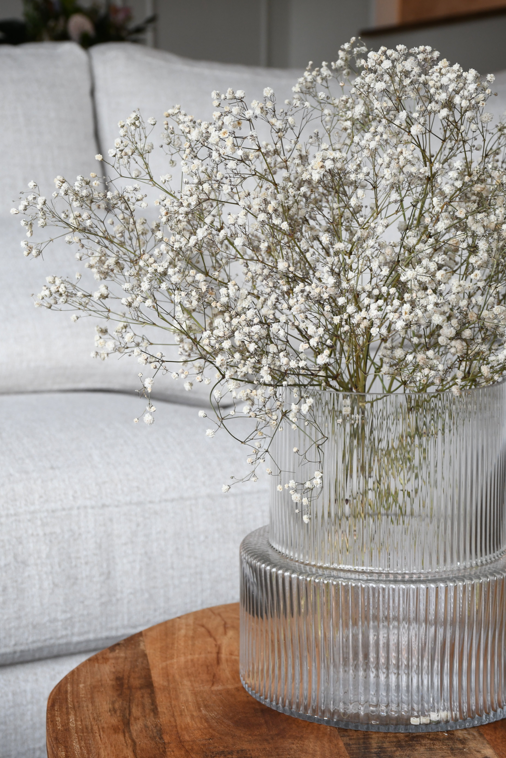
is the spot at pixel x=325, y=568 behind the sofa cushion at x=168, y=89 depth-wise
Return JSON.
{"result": false}

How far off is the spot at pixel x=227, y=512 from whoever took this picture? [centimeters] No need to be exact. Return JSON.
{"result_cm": 141}

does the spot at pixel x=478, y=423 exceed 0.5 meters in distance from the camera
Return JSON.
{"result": true}

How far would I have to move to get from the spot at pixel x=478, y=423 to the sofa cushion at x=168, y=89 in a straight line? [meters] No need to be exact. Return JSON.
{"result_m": 0.89}

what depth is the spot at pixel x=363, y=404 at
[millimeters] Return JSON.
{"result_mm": 1056}

